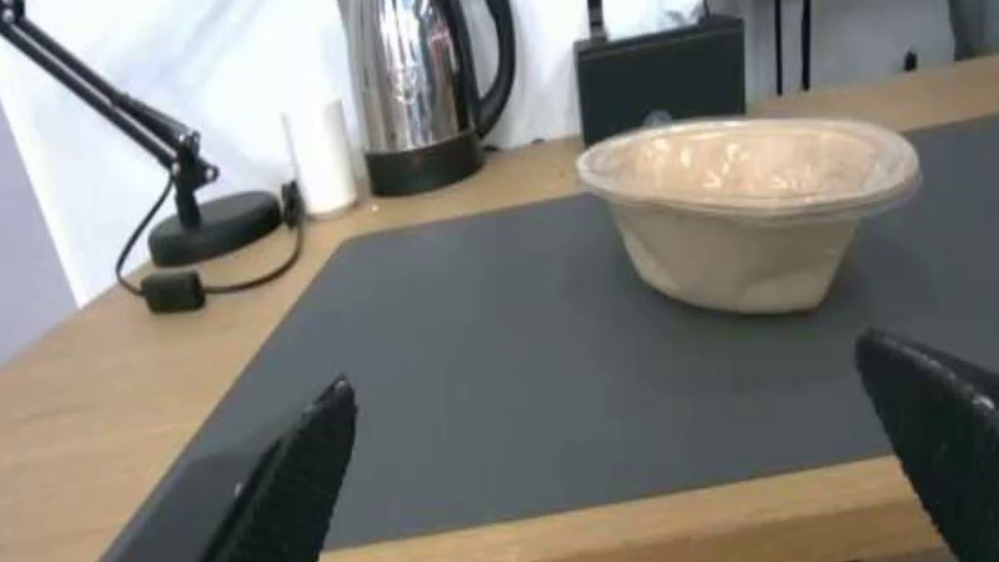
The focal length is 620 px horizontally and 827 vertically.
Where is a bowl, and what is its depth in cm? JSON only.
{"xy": [749, 205], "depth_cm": 28.9}
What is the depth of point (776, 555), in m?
0.222
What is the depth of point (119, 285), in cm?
60.3
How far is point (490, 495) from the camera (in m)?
0.256
